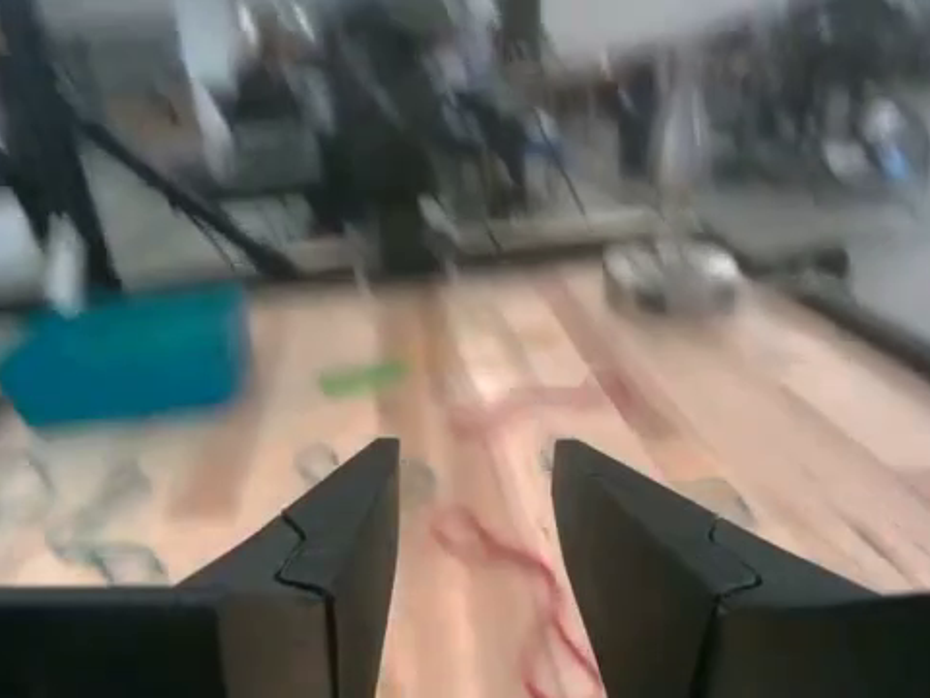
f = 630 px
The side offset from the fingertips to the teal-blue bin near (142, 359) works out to 22.1 centimeters to the left.
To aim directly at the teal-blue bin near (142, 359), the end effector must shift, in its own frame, down.
